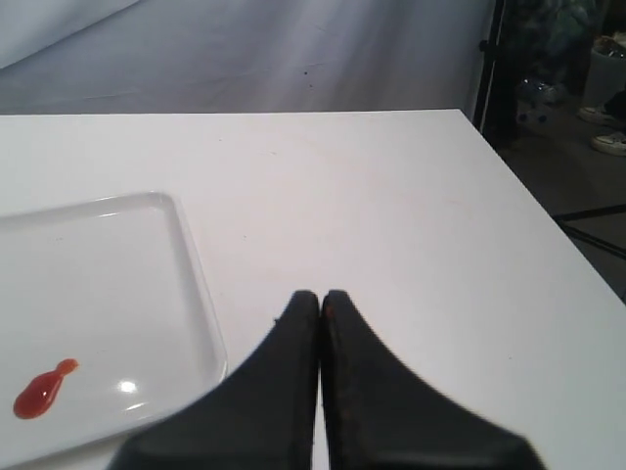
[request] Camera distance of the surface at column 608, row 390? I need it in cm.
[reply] 32.2 cm.
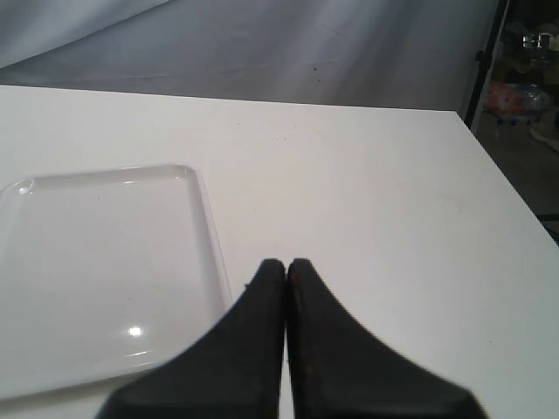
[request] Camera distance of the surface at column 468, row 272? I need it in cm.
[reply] 39.6 cm.
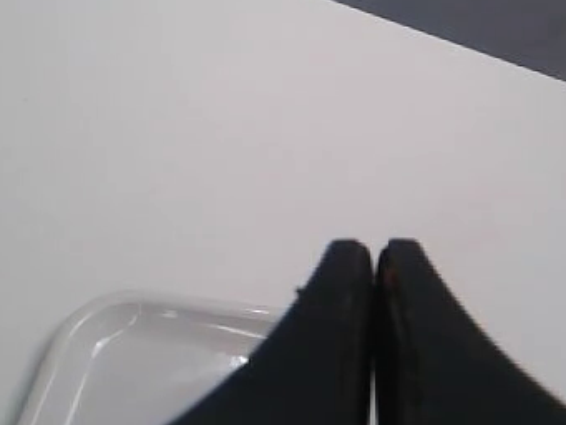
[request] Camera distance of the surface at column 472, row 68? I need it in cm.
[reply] 52.7 cm.
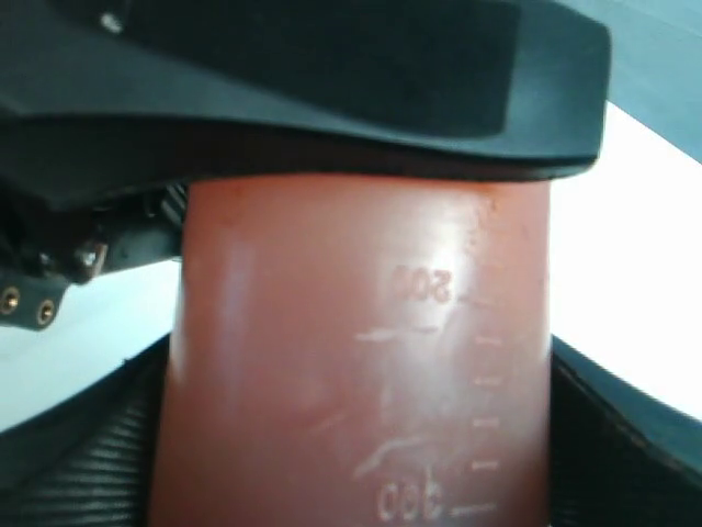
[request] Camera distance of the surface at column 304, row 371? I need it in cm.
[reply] 8.2 cm.
